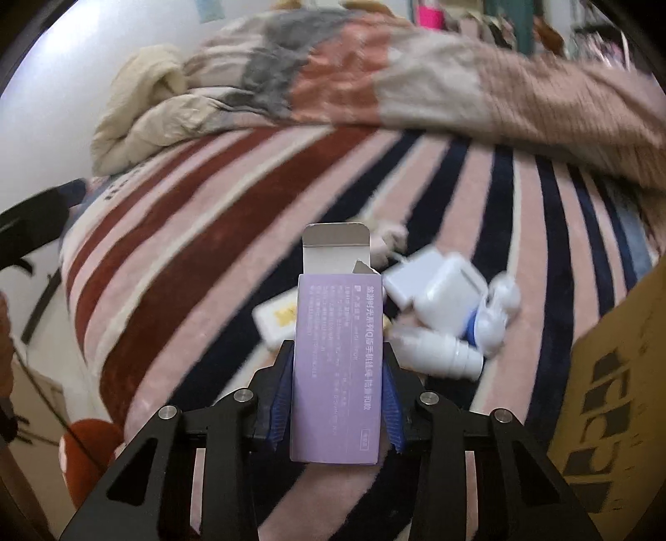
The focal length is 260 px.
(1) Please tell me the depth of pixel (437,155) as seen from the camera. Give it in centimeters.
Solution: Close to 27.1 centimeters.
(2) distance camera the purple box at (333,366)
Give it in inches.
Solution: That's 3.9 inches.
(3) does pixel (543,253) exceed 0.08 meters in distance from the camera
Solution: Yes.
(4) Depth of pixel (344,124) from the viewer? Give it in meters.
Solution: Estimated at 0.345 meters.
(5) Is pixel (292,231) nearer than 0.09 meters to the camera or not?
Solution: No.
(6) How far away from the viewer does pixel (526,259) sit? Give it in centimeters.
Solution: Depth: 16.7 centimeters.
